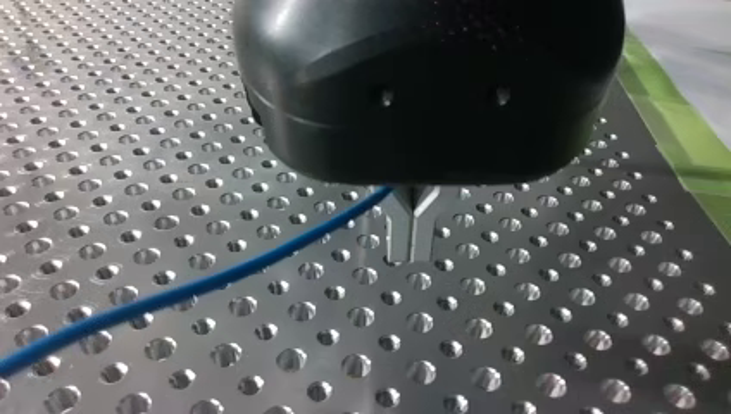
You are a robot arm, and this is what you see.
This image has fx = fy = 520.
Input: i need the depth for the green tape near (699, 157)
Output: 28.4 centimetres
